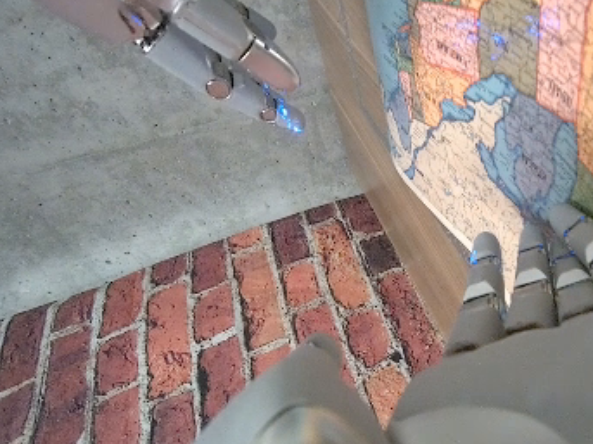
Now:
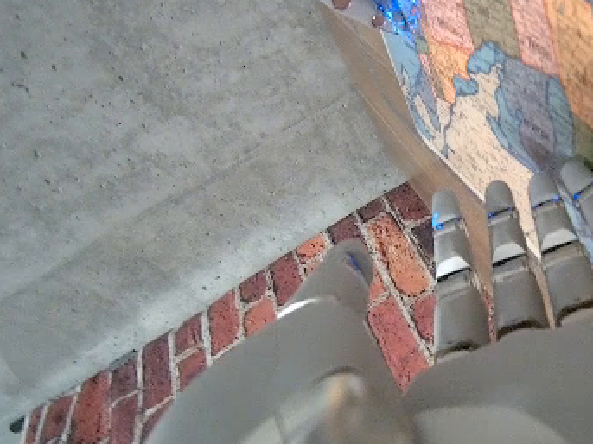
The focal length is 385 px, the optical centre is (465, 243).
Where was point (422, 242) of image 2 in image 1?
[369, 256]
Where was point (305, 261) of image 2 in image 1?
[235, 251]
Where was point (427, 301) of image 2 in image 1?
[366, 316]
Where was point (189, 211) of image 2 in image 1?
[112, 171]
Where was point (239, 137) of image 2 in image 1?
[191, 107]
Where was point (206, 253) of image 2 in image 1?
[122, 220]
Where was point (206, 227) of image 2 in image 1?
[129, 192]
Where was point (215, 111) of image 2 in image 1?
[169, 75]
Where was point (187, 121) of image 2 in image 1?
[134, 78]
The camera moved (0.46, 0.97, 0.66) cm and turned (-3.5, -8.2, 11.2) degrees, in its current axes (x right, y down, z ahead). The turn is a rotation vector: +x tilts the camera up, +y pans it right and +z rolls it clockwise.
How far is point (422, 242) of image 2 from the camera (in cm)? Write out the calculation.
Match in image 1: (369, 256)
Lens distortion: small
With the camera's turn undone = (369, 256) rotated by (3.5, 8.2, -11.2) degrees = (428, 245)
Disparity in x = 428 - 422 = 6 px, too small to triangulate
Depth by eye ≈ 70.2 cm
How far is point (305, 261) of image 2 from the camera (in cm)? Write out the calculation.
Match in image 1: (235, 251)
Lens distortion: small
With the camera's turn undone = (235, 251) rotated by (3.5, 8.2, -11.2) degrees = (308, 264)
Disparity in x = 308 - 305 = 3 px, too small to triangulate
Depth by eye ≈ 74.8 cm
